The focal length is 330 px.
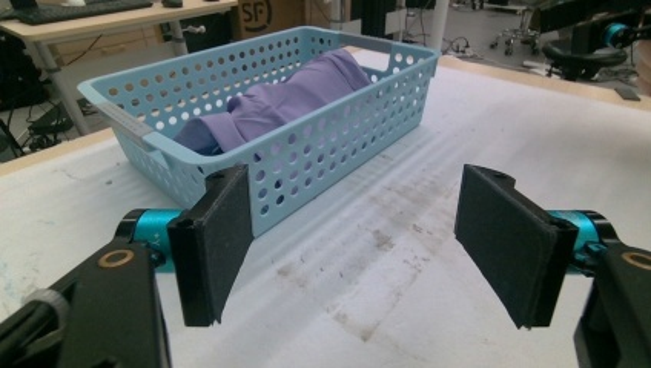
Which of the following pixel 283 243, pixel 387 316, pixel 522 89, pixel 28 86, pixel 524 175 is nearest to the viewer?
pixel 387 316

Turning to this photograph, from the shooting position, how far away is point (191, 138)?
280 mm

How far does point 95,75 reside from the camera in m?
1.537

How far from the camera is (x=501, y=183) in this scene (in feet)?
0.293

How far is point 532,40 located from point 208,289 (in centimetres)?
358.6

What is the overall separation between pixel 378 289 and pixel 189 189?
5.80 inches

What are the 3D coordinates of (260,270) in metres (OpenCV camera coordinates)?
(-0.045, 0.059, 0.229)

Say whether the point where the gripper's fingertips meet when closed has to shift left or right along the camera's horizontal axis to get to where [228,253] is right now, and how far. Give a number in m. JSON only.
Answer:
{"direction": "left", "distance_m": 0.034}

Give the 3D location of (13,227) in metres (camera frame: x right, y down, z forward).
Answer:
(-0.253, 0.035, 0.268)

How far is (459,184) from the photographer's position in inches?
11.99

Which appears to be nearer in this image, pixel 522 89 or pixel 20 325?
pixel 20 325

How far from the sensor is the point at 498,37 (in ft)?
10.070

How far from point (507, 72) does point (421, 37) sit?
262.9cm

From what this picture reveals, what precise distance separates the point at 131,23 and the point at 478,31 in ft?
10.555

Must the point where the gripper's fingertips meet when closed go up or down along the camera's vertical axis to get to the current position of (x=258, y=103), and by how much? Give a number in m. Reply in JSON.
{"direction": "up", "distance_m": 0.077}

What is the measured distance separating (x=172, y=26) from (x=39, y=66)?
1.189 m

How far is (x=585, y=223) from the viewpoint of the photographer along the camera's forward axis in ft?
0.254

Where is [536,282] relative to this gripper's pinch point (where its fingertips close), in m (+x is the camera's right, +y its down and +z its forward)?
(0.036, 0.014, -0.042)

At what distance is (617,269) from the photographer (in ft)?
0.205

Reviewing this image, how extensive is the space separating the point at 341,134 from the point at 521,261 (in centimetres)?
20.9

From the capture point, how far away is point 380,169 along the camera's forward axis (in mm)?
325

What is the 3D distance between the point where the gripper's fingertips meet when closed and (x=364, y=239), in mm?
143

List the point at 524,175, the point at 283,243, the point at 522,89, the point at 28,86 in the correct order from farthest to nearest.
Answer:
the point at 28,86, the point at 522,89, the point at 524,175, the point at 283,243

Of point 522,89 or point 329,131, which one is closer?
point 329,131

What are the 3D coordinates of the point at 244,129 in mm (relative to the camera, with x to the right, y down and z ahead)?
(-66, -45, 273)

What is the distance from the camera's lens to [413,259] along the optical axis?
0.768 ft
